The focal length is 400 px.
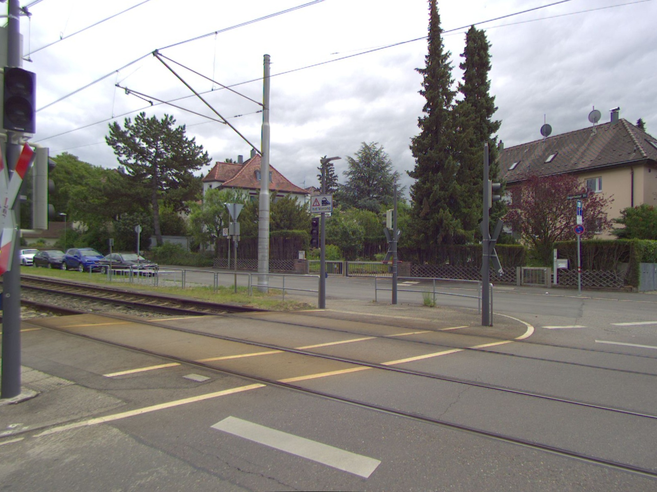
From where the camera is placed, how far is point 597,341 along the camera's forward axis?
744 cm

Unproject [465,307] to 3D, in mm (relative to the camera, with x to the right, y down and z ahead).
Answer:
(3951, 1713, 11752)

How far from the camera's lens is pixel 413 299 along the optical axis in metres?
14.0

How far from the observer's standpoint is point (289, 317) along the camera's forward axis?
885cm

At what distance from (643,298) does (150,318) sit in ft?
57.3

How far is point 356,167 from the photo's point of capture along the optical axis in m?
50.7

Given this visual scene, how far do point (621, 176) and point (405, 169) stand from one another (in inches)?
621

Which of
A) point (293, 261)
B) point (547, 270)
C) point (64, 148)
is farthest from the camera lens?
point (64, 148)

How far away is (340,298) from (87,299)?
789cm

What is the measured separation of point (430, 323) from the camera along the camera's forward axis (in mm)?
8609

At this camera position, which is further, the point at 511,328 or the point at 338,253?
the point at 338,253

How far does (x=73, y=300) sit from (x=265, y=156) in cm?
864

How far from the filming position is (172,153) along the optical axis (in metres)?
42.6

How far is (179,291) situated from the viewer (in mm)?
15162

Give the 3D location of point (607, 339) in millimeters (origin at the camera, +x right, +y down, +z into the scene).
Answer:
(5076, 1638, 7492)

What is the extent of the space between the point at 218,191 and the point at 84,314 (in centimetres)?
2789

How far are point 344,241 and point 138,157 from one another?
2476 cm

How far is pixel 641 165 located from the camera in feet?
90.6

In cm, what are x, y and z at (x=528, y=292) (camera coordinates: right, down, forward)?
(820, 186, 1686)

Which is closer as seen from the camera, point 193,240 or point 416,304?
point 416,304

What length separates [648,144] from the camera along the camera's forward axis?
2982 centimetres

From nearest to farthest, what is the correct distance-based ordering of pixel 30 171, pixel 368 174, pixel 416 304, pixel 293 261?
pixel 30 171, pixel 416 304, pixel 293 261, pixel 368 174

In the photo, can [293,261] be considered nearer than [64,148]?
Yes
